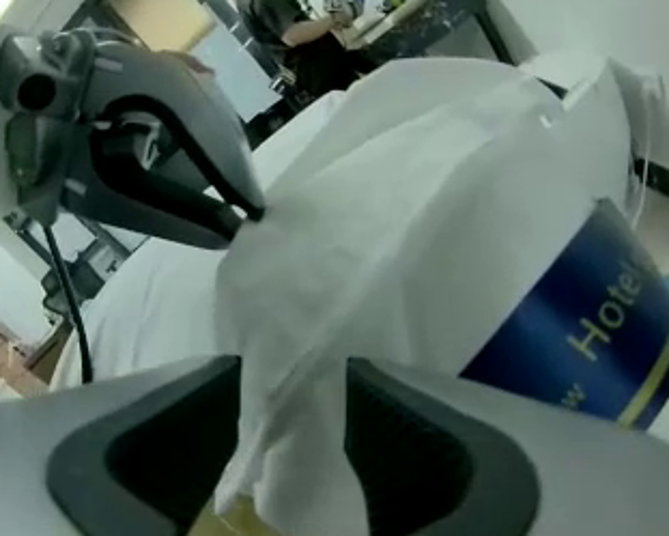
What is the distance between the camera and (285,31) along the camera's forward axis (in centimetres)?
112.5

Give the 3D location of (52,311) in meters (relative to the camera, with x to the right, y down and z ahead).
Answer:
(-2.254, 0.454, 2.120)

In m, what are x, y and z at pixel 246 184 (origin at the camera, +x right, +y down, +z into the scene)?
(-0.042, -0.040, 0.147)

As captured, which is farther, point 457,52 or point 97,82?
point 457,52

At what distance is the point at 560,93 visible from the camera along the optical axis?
0.684 meters

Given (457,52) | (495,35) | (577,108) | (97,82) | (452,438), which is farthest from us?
(457,52)

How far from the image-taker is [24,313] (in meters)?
3.046

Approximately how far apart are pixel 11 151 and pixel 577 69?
3.609ft

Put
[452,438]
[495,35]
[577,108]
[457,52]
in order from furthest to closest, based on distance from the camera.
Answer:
[457,52] > [495,35] > [577,108] > [452,438]

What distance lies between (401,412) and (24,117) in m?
0.183

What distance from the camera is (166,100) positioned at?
0.402 ft

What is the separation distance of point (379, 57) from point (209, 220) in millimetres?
1155

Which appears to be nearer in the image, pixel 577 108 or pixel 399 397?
pixel 399 397

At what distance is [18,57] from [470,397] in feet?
0.681

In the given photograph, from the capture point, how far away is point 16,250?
8.879 feet

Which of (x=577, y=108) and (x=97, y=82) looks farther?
(x=577, y=108)

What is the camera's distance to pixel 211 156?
0.453ft

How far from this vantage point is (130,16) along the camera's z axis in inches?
74.39

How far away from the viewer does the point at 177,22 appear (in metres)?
2.009

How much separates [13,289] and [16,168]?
4.546 meters

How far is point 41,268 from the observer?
2948 millimetres

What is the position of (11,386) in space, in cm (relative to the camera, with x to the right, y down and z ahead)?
(-384.4, 168.4, 288.8)

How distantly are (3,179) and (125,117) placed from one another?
68 mm
